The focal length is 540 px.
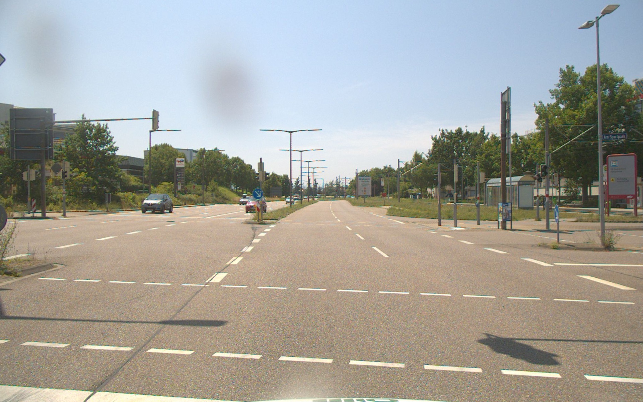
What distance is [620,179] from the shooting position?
1317 inches

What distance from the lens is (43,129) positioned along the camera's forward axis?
34.0m

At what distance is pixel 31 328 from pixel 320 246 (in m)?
11.2

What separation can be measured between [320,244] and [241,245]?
2590 mm

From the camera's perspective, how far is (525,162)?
75.4 metres

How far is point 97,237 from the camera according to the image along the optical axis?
19.4m

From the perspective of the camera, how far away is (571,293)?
892cm

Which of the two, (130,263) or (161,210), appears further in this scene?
(161,210)

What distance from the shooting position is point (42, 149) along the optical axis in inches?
1343

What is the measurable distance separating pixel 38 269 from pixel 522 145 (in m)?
74.9

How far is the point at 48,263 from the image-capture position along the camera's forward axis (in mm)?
11318

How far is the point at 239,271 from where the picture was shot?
1114 cm

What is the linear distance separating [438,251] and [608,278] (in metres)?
5.63

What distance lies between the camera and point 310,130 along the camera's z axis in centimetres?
6393

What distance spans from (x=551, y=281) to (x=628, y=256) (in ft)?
18.3

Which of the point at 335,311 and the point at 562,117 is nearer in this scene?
the point at 335,311

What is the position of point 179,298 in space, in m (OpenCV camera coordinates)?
(-2.24, 1.46, 8.23)

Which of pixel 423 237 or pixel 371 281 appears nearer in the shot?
pixel 371 281

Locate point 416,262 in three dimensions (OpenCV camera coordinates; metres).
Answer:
(2.14, 1.47, 12.86)

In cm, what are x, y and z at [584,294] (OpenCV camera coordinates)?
(423, 151, 889)

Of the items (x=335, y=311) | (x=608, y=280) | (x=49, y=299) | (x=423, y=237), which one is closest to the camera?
(x=335, y=311)

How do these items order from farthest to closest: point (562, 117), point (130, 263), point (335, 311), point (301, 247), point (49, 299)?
point (562, 117)
point (301, 247)
point (130, 263)
point (49, 299)
point (335, 311)

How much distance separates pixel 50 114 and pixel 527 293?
33.6 meters
